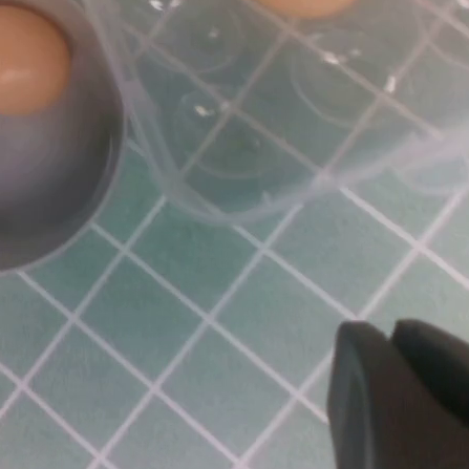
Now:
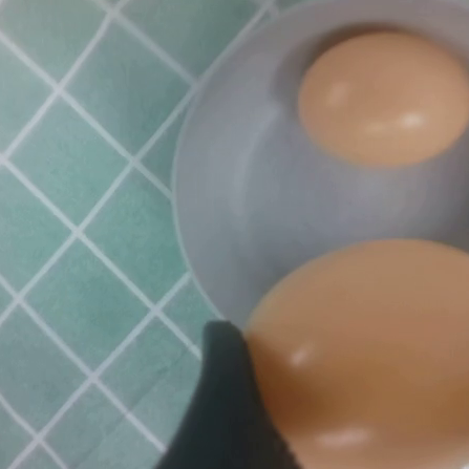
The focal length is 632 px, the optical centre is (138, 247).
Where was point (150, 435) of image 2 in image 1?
out of view
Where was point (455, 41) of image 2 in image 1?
[53, 13]
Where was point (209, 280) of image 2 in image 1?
out of view
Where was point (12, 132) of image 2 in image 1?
out of view
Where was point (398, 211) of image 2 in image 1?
[50, 153]
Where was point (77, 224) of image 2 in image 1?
out of view
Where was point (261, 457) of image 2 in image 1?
on the gripper
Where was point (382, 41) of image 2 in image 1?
out of view
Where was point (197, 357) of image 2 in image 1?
out of view
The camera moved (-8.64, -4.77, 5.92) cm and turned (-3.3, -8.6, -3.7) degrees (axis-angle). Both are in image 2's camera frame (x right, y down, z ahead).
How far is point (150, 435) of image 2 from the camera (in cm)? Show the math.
Same point in image 1: out of view, so can't triangulate
Depth ≈ 26.4 cm
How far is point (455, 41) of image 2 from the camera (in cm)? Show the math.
Same point in image 1: (53, 13)
Lens distortion: small
Without the rotation = (53, 13) rotated by (3.3, 8.6, 3.7) degrees = (164, -30)
Shift in x = 164 − 455 = -291 px
Pixels from centre = 164 − 138 = 26 px
Depth = (focal length × move right − pixels from centre × move ahead) / shift = (632 × (-8.64) − 26 × 5.92) / (-291) = (-5460.48 − 153.92) / (-291) = -5614.4 / (-291) = 19.3 cm
